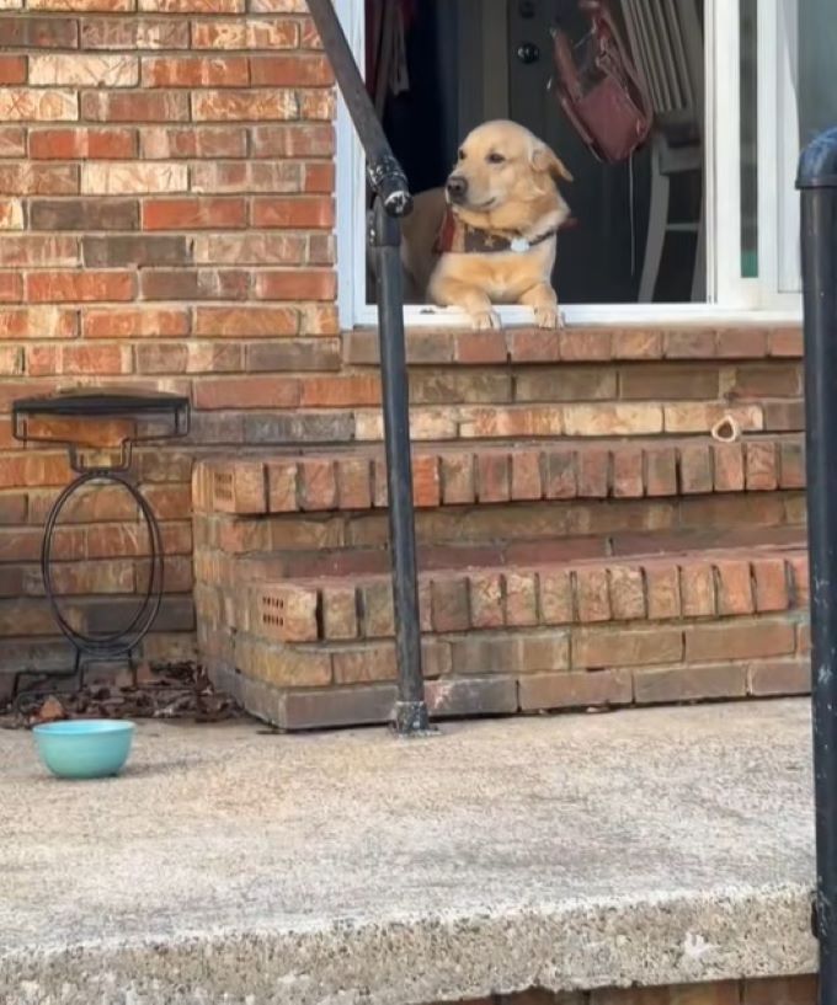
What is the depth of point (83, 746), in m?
3.320
